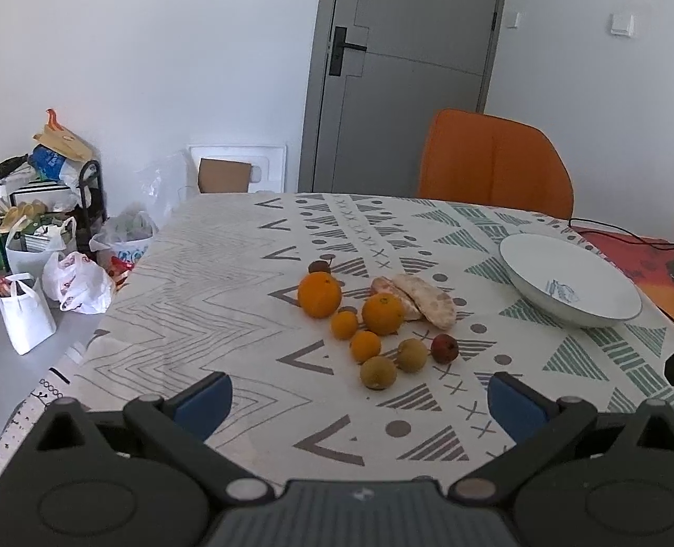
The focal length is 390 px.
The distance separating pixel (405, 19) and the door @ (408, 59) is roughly 8 inches.
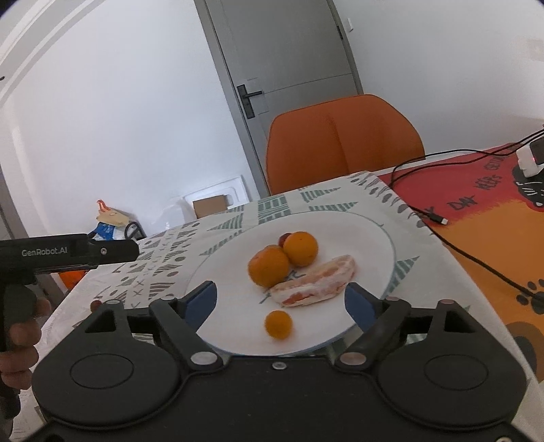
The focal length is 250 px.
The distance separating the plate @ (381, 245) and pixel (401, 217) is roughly 4 inches.
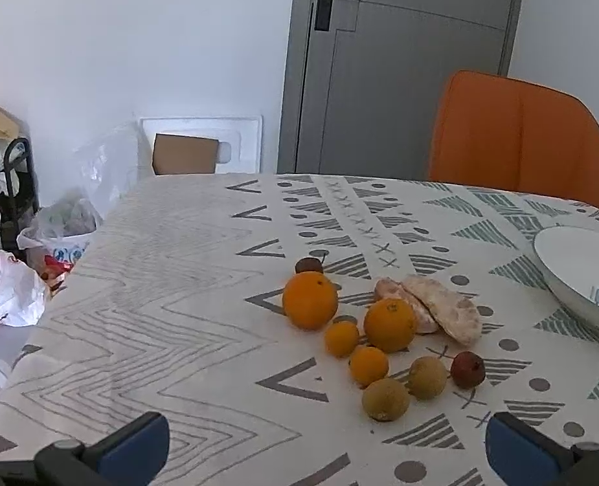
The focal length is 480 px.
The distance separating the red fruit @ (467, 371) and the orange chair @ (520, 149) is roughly 31 inches.
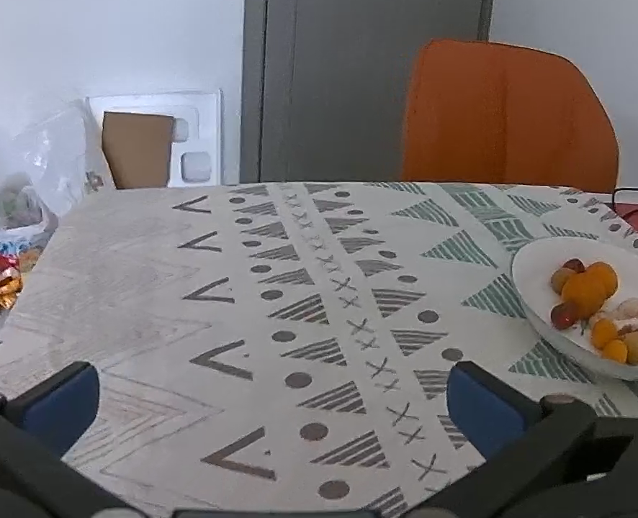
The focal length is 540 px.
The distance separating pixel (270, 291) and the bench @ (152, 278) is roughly 4 inches.
